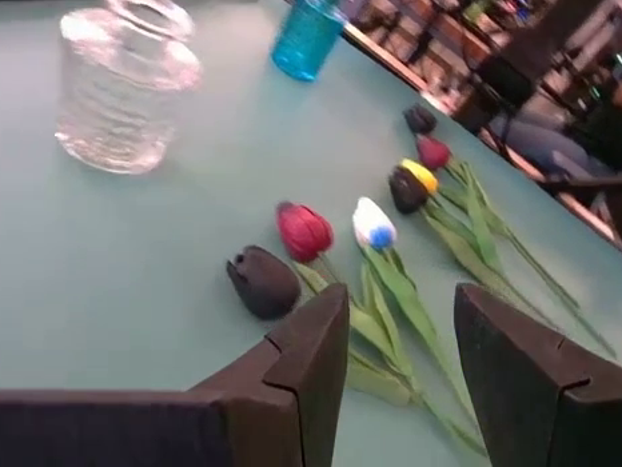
Q1. Sweeping your gaze down the frame from its upper edge, which would you notice first, the yellow tulip at 419,171 or the black tulip at 264,280? Format: JSON
A1. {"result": "the yellow tulip"}

Q2. Someone named the side of the white artificial tulip at 374,228 that the black tulip at 264,280 is on and got it wrong. Which side did they name, right or left? Format: JSON
A2. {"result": "right"}

Q3. Suppose the image is rotated so its left edge becomes the top edge. Would the yellow tulip at 419,171 be below or above the red tulip at 303,227? Format: JSON
A3. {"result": "below"}

